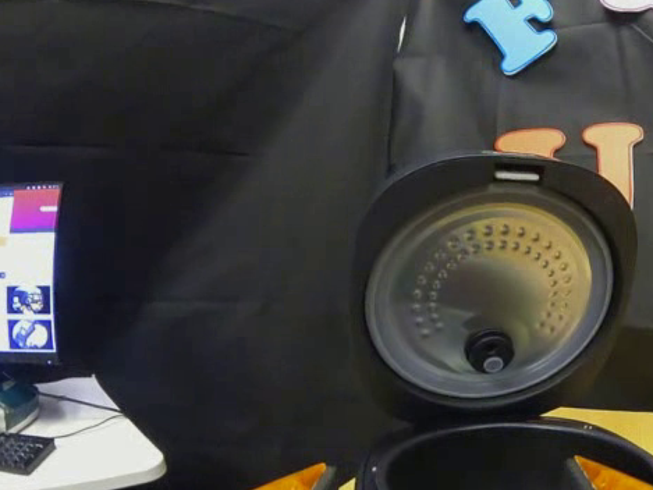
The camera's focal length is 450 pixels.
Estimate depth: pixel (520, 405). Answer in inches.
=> 12.3
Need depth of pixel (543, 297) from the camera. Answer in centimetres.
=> 29.1
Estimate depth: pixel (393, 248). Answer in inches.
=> 10.9
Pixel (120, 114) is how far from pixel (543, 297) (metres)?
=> 0.822
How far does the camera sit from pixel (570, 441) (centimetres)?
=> 27.2
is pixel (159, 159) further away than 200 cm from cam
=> No
